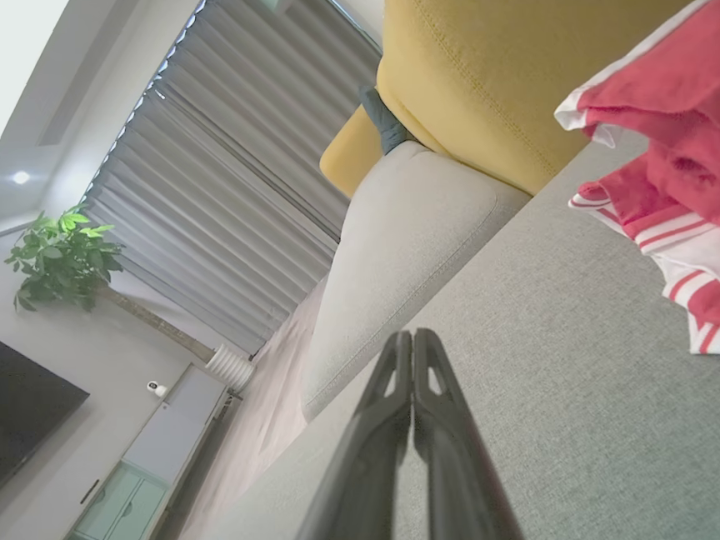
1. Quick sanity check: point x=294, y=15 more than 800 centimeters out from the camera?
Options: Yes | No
No
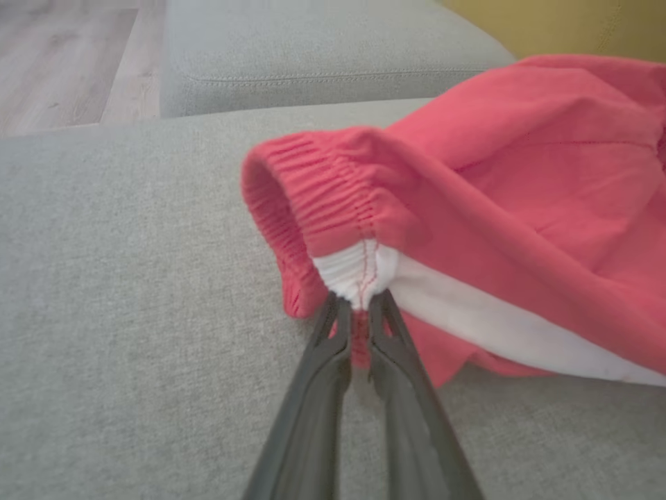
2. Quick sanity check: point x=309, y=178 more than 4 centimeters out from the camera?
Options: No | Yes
Yes
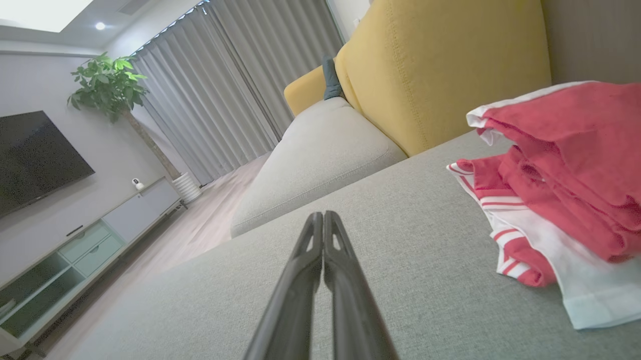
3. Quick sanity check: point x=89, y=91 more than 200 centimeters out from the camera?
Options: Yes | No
Yes
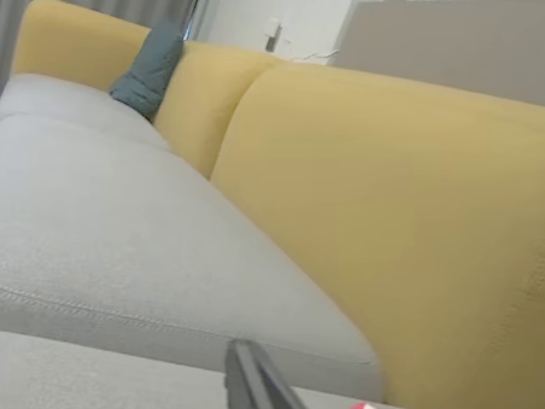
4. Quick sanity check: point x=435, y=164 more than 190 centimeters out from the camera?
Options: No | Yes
No
